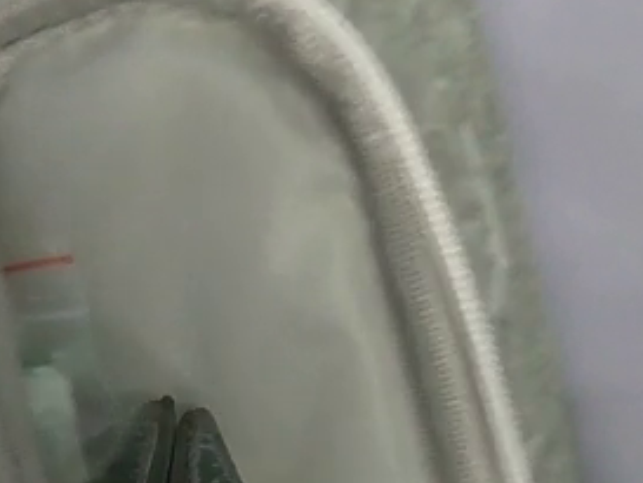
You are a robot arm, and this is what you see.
[INFO] camera-to-pixel (420, 472) distance: 5 inches.
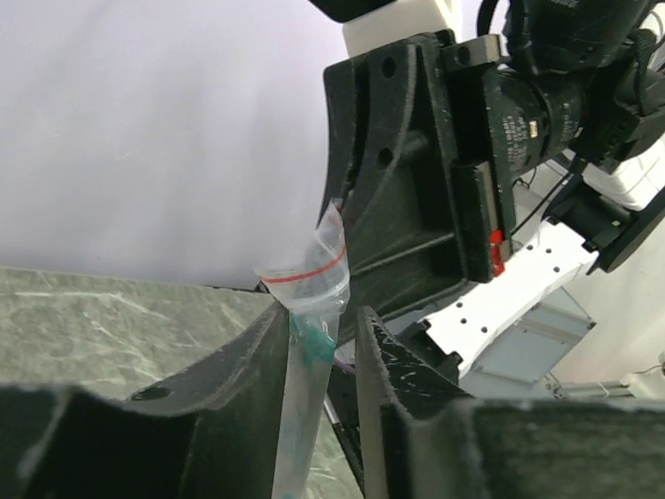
[INFO] camera-to-pixel (451, 190) distance: 7 inches.
